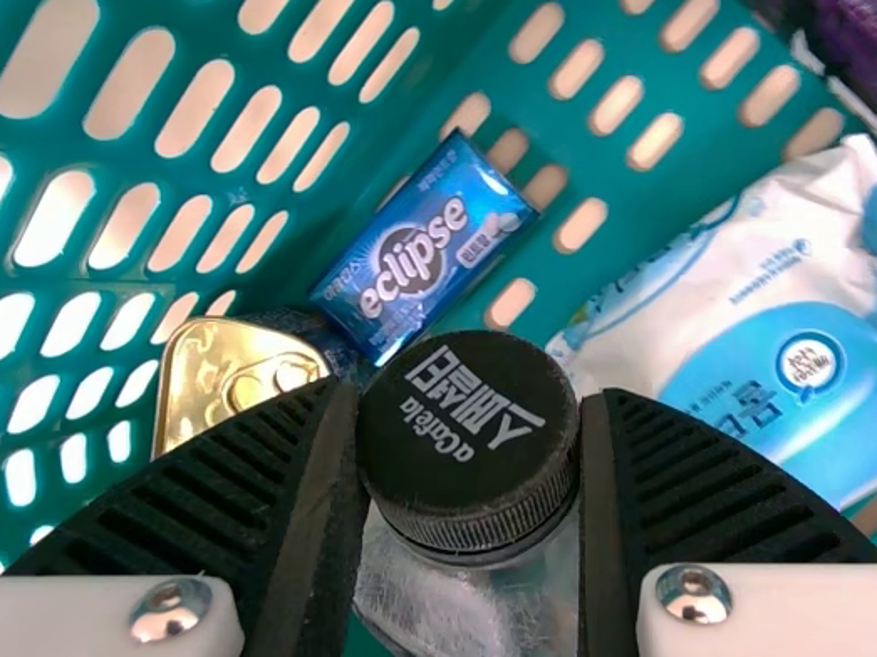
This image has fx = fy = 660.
(1) If the picture were mirrored top-to-bottom, would the cap at pixel column 468, row 421 then sit nearer the bottom edge than the wipes pack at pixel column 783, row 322?
(A) yes
(B) no
Solution: B
(2) Quick one: tapping the cap at pixel column 468, row 421 to move it nearer the wipes pack. left or right side, as seen in the image?
(A) left
(B) right
Solution: A
(3) Suppose the image is mirrored so that its top and bottom trade places. Is the wipes pack then on the left or right side?
(A) left
(B) right
Solution: B
(4) Sweeping your gaze up the frame from its lower edge, which would you notice first, the cap at pixel column 468, row 421 or the wipes pack?
(A) the cap
(B) the wipes pack
Solution: A
